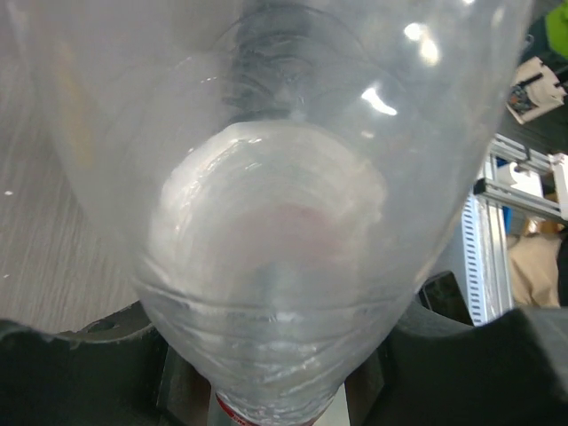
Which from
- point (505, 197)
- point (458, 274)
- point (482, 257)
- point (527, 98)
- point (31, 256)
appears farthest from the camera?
point (527, 98)

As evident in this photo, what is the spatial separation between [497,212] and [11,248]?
0.780 metres

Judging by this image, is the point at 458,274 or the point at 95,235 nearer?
the point at 95,235

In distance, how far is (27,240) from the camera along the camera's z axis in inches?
13.10

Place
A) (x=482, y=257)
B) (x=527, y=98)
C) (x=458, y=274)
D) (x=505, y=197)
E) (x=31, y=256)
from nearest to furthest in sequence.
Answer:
(x=31, y=256) → (x=458, y=274) → (x=482, y=257) → (x=505, y=197) → (x=527, y=98)

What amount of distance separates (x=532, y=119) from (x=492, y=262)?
2.410 meters

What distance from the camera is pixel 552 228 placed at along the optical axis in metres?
0.784

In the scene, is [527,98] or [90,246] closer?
[90,246]

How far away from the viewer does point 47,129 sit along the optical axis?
0.363 m

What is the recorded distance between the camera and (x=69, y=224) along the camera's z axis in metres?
0.352

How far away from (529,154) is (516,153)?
0.138 feet

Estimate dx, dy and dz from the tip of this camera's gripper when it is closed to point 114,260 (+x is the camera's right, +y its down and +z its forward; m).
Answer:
(-0.175, 0.029, 0.213)

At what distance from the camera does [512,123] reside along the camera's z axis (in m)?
2.315

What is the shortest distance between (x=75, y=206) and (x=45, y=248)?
49 mm

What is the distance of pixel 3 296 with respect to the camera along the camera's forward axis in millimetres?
314

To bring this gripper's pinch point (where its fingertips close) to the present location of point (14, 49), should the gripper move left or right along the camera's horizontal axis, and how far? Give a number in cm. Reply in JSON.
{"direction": "left", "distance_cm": 28.5}

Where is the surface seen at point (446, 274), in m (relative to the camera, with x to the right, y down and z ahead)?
(0.260, 0.096, 0.557)

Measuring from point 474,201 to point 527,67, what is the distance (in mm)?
2207

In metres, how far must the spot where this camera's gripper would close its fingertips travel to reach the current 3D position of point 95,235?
0.286

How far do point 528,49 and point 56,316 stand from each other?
115.79 inches

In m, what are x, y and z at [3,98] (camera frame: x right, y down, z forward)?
(-0.287, -0.119, 0.352)

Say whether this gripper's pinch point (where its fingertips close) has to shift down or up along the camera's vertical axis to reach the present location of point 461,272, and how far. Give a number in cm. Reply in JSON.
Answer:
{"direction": "down", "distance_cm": 8.1}

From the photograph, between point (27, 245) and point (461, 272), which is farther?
point (461, 272)

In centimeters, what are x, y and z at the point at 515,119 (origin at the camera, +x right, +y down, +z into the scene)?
(159.8, -66.3, 239.3)

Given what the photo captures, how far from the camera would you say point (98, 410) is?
0.096 feet

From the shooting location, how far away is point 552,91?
2244mm

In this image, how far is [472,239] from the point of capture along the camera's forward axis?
2.088ft
